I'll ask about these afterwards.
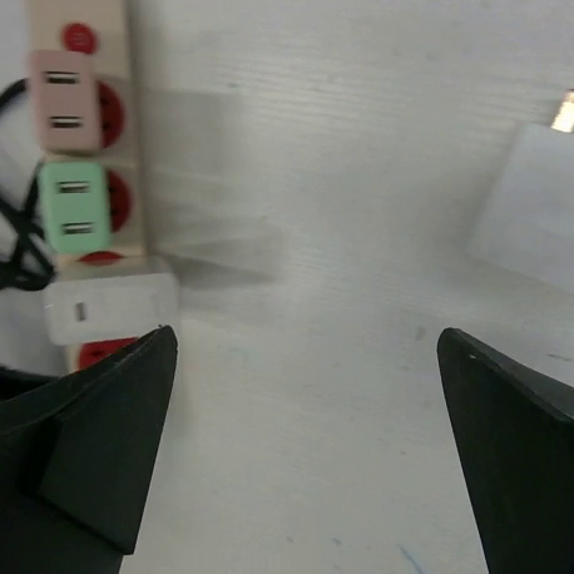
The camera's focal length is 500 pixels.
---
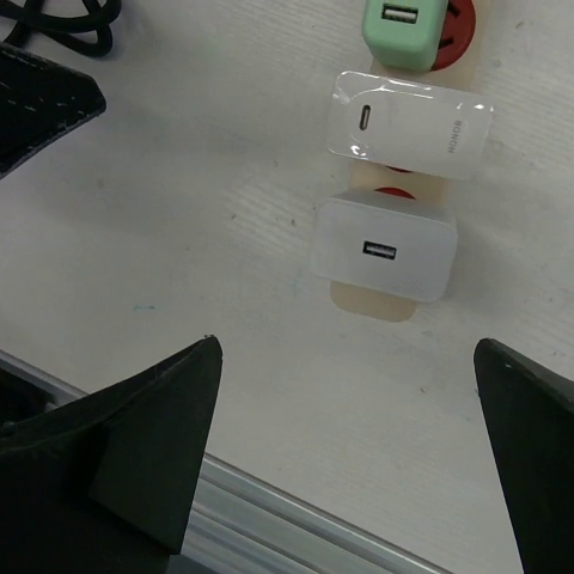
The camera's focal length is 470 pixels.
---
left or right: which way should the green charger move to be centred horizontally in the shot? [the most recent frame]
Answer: left
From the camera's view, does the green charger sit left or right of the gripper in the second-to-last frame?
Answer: left
